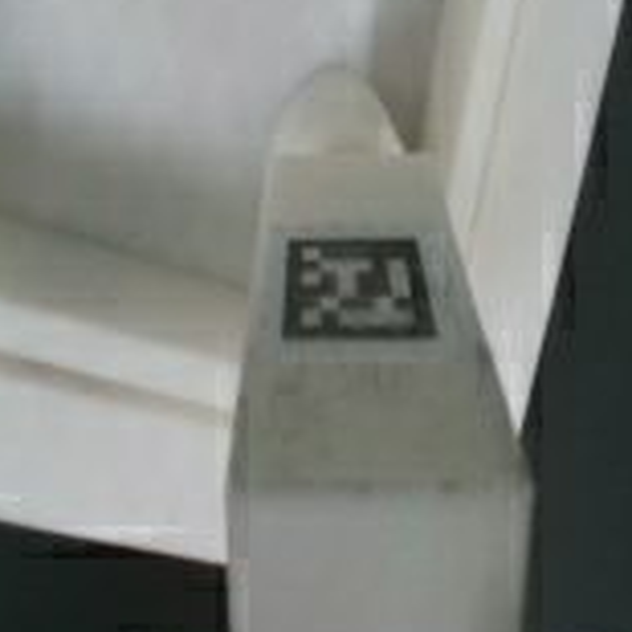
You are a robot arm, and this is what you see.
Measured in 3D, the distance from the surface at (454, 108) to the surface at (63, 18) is 85 mm.
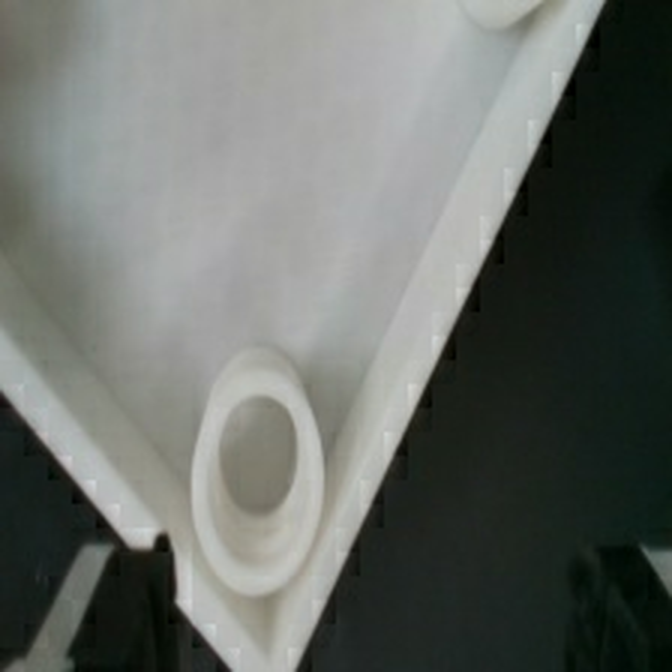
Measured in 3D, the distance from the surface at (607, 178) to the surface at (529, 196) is 29 mm.
